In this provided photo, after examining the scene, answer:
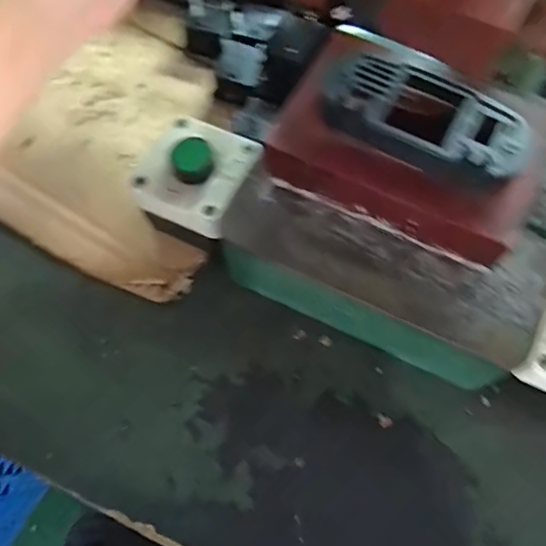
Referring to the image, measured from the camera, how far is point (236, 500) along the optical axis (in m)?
0.282

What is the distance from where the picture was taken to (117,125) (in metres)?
0.381

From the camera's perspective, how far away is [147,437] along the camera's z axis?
0.300 meters

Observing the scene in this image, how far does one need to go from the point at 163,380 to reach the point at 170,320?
0.041 meters

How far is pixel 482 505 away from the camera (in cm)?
27.9

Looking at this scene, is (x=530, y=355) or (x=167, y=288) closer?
(x=530, y=355)

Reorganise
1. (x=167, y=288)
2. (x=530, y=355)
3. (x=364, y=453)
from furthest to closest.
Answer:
(x=167, y=288), (x=364, y=453), (x=530, y=355)

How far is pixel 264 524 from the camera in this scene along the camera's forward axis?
10.94 inches

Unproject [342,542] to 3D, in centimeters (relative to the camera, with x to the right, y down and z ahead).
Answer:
(4.2, 16.3, 27.5)

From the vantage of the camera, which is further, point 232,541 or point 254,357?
point 254,357

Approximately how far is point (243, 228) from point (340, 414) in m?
0.136

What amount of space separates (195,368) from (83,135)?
0.682ft

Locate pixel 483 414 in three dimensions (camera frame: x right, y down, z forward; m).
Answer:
(0.139, 0.093, 0.300)

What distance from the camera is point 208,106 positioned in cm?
38.7

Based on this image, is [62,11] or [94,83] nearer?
[62,11]

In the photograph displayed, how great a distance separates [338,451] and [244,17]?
338mm

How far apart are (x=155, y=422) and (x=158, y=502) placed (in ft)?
0.159

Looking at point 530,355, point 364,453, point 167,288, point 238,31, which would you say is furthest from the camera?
point 238,31

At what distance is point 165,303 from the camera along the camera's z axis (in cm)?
32.8

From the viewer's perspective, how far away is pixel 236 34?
1.252 feet

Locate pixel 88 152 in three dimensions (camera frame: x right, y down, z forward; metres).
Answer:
(-0.144, -0.094, 0.374)

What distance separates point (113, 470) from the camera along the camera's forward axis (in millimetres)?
292

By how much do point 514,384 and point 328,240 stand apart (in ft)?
0.516
